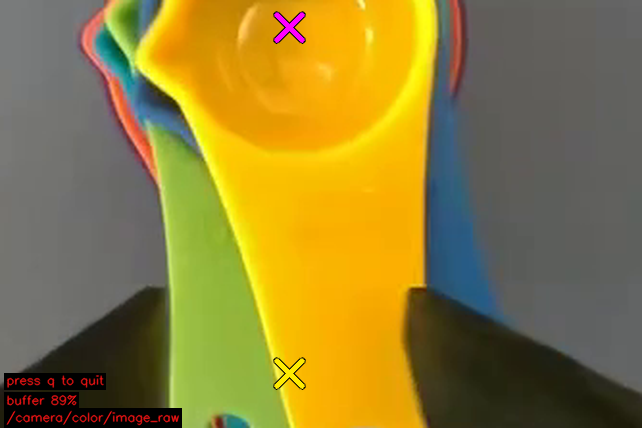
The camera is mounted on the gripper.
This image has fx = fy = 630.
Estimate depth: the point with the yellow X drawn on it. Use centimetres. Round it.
Approximately 13 cm.
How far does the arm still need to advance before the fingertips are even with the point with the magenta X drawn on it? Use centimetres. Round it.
Approximately 3 cm.
